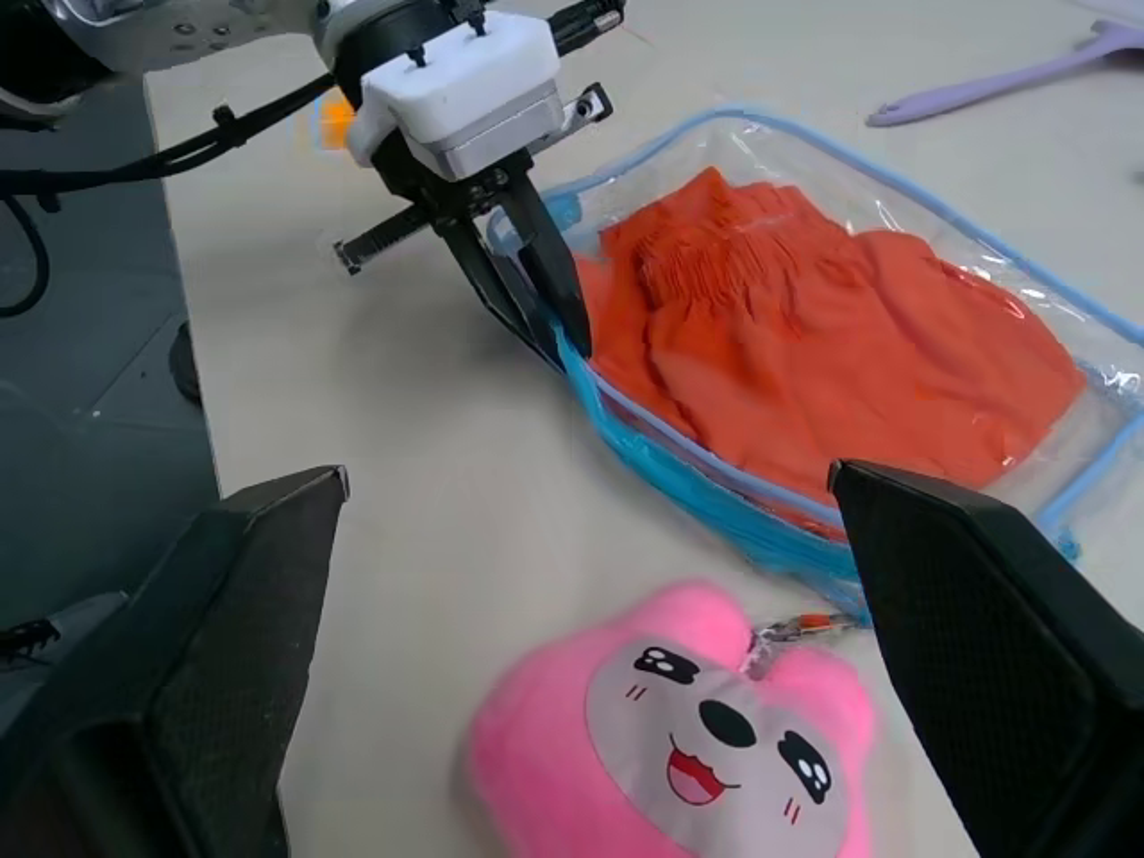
[request] Could you tell me the width of the orange cloth at column 796, row 344? Tell me briefly.
[reply] Around 7.8 in, I'd say.
[request] Give me the depth of the orange cloth at column 796, row 344. Tell me briefly.
[reply] Approximately 11.3 in.
